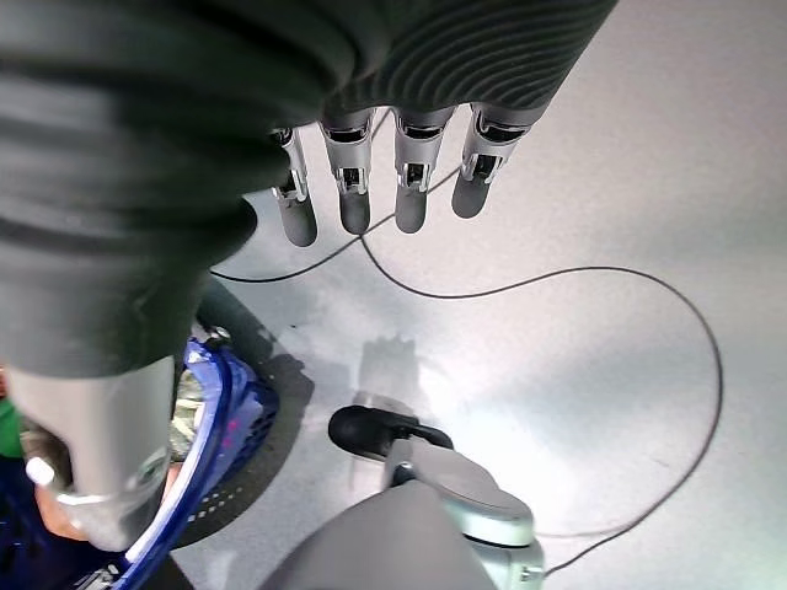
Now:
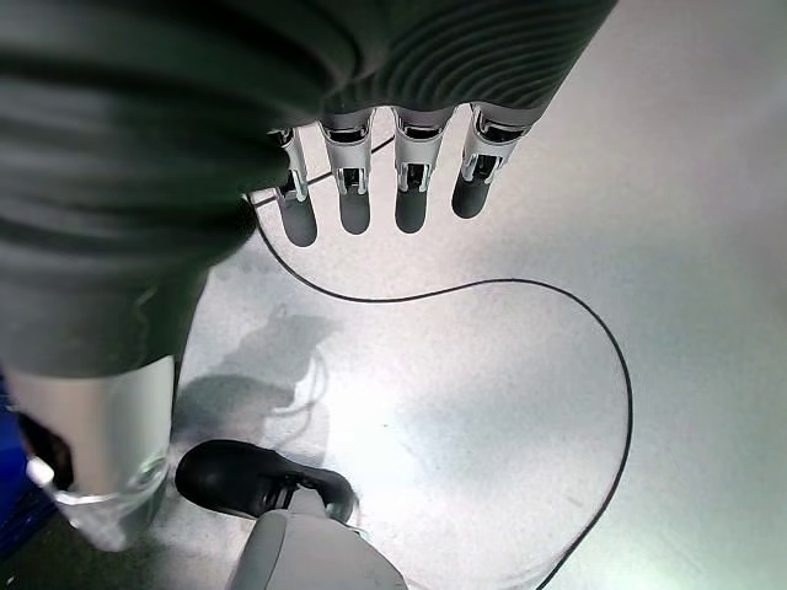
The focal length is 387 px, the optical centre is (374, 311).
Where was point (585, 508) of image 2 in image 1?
[674, 469]
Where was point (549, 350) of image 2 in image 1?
[628, 328]
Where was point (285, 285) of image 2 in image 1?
[388, 290]
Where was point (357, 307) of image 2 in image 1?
[445, 303]
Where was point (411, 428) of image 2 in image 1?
[499, 399]
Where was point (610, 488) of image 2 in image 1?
[700, 452]
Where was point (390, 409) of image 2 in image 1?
[480, 384]
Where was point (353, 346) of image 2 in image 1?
[445, 334]
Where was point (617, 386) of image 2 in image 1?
[706, 358]
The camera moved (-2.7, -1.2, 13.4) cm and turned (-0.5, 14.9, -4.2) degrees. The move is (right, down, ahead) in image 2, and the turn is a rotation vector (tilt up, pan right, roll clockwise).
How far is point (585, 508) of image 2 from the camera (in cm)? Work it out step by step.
In image 1: (674, 469)
Lens distortion: small
Corrected for the turn = (674, 469) rotated by (0.5, -14.9, 4.2) degrees = (527, 459)
Shift in x = 527 - 585 = -58 px
Pixels from centre = 527 - 374 = 153 px
Depth = (focal length * move right - pixels from centre * move ahead) / shift = (387 * (-2.7) - 153 * 13.4) / (-58) = (-1044.9 - 2050.2) / (-58) = -3095.1 / (-58) = 53.4 cm
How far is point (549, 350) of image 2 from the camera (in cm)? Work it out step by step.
In image 1: (628, 328)
Lens distortion: small
Corrected for the turn = (628, 328) rotated by (0.5, -14.9, 4.2) degrees = (501, 336)
Shift in x = 501 - 549 = -48 px
Pixels from centre = 501 - 374 = 127 px
Depth = (focal length * move right - pixels from centre * move ahead) / shift = (387 * (-2.7) - 127 * 13.4) / (-48) = (-1044.9 - 1701.8) / (-48) = -2746.7 / (-48) = 57.2 cm
